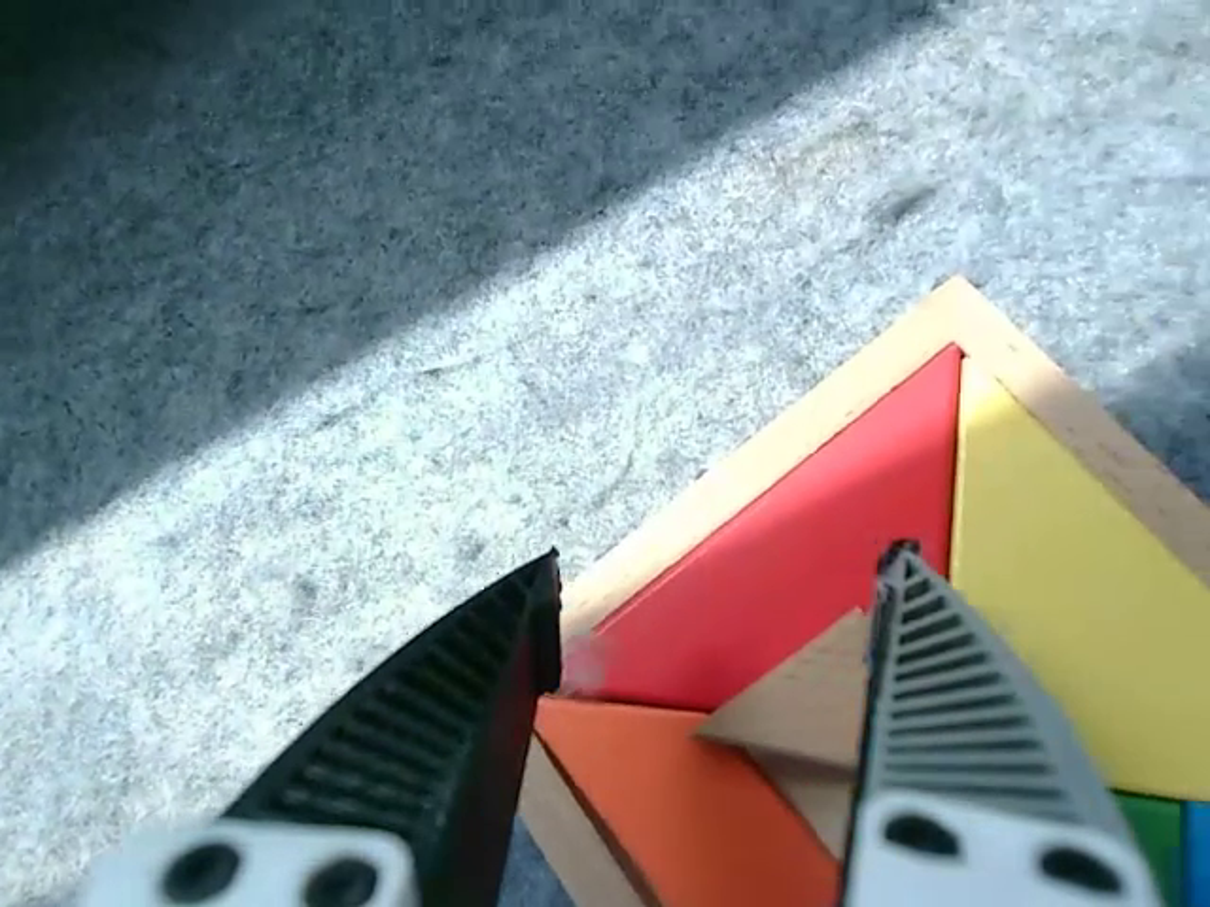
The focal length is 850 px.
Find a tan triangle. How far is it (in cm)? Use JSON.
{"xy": [817, 792], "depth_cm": 13.8}
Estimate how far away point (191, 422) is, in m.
0.196
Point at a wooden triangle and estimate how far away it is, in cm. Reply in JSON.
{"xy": [687, 804], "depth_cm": 14.2}
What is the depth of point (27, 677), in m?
0.189
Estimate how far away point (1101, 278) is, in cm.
15.6
